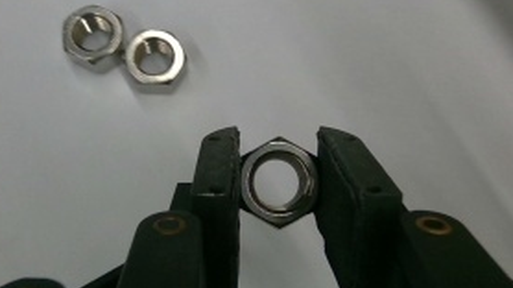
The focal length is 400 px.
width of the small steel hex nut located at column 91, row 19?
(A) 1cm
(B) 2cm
B
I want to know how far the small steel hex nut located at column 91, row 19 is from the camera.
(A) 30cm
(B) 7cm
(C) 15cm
C
